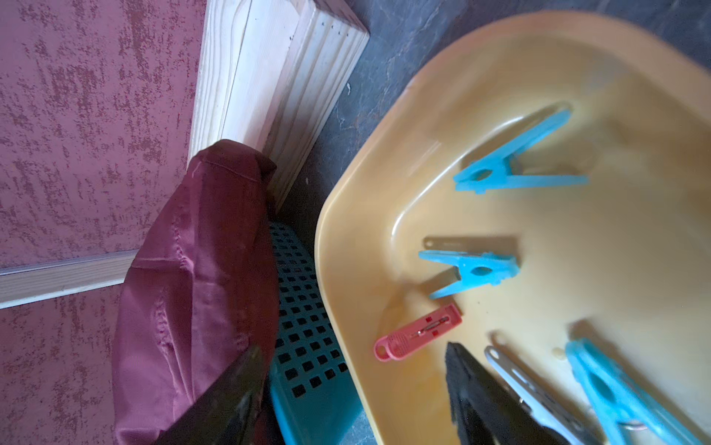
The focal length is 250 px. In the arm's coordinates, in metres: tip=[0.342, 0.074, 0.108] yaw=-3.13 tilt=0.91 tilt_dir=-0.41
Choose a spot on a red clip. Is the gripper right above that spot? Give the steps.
Red clip: pixel (411, 337)
Spot straight below the gripper: (465, 292)
Gap right in the image ≈ -0.010 m
Gap up in the image ≈ -0.017 m
Image right, in the arm's axes = (cos(yaw), sin(yaw)) = (cos(-3.13), sin(-3.13)) = (-1.000, -0.012)
Image up, in the arm's axes = (-sin(yaw), cos(yaw)) = (0.012, -1.000)
Move = gap right * image right + gap up * image up = -0.010 * (-1.000, -0.012) + (-0.017) * (0.012, -1.000) = (0.010, 0.017) m
Goal = tip + move = (0.342, 0.074) + (0.010, 0.017) = (0.352, 0.091) m
Length of the move = sqrt(0.010^2 + 0.017^2) = 0.01972 m
Lined up (within 0.02 m)? 0.01972 < 0.02, so yes
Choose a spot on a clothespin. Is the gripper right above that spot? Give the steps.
Clothespin: pixel (487, 175)
Spot straight below the gripper: (465, 292)
Gap right in the image ≈ 0.009 m
Gap up in the image ≈ 0.067 m
Image right, in the arm's axes = (cos(yaw), sin(yaw)) = (cos(-3.13), sin(-3.13)) = (-1.000, -0.012)
Image up, in the arm's axes = (-sin(yaw), cos(yaw)) = (0.012, -1.000)
Move = gap right * image right + gap up * image up = 0.009 * (-1.000, -0.012) + 0.067 * (0.012, -1.000) = (-0.008, -0.067) m
Goal = tip + move = (0.342, 0.074) + (-0.008, -0.067) = (0.334, 0.007) m
Length of the move = sqrt((-0.008)^2 + (-0.067)^2) = 0.067 m
Lined up (within 0.02 m)? 0.067 >= 0.02, so no
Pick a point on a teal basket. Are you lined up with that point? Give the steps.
Teal basket: pixel (312, 390)
Spot straight below the gripper: (465, 292)
Gap right in the image ≈ -0.063 m
Gap up in the image ≈ -0.062 m
Image right, in the arm's axes = (cos(yaw), sin(yaw)) = (cos(-3.13), sin(-3.13)) = (-1.000, -0.012)
Image up, in the arm's axes = (-sin(yaw), cos(yaw)) = (0.012, -1.000)
Move = gap right * image right + gap up * image up = -0.063 * (-1.000, -0.012) + (-0.062) * (0.012, -1.000) = (0.062, 0.063) m
Goal = tip + move = (0.342, 0.074) + (0.062, 0.063) = (0.404, 0.137) m
Length of the move = sqrt(0.062^2 + 0.063^2) = 0.088 m
Lined up (within 0.02 m)? 0.088 >= 0.02, so no
